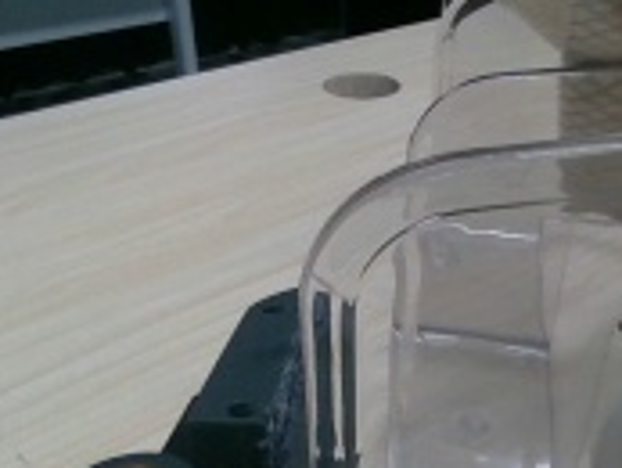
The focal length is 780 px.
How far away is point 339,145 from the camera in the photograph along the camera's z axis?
0.43 metres

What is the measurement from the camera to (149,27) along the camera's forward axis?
7.451 feet

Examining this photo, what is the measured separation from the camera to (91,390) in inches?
10.26

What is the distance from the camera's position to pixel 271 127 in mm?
452

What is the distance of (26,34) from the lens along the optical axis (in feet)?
6.34

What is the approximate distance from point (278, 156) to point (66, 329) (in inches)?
6.34

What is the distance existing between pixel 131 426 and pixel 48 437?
2.4cm

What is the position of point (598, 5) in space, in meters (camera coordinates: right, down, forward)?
(0.047, -0.037, 0.124)

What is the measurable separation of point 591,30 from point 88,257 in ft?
0.83

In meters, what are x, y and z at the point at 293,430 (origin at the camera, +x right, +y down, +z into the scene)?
(-0.002, 0.020, 0.080)

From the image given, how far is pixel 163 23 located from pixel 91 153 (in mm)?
1942

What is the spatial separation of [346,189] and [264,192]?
4.0 centimetres

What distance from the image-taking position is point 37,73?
2198mm

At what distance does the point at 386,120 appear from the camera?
0.46 metres

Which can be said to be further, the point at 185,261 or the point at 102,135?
the point at 102,135

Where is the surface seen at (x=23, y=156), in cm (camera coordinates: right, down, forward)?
(-14.5, -3.9, 42.8)

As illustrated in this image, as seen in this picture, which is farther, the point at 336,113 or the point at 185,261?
the point at 336,113

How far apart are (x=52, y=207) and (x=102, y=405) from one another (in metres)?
0.15

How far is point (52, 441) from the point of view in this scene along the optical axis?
0.24m

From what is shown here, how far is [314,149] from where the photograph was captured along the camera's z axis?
1.391ft
